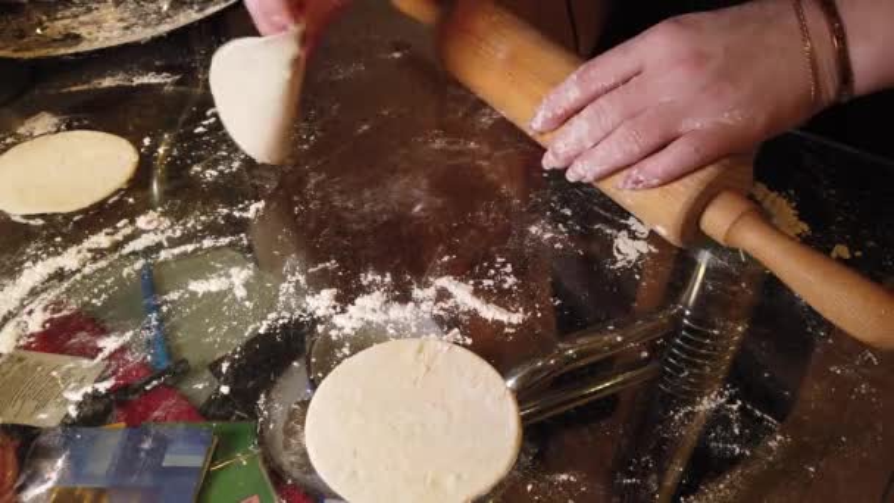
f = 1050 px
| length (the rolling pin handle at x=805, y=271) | 4.1 inches |
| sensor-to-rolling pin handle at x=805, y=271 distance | 19.3 inches |
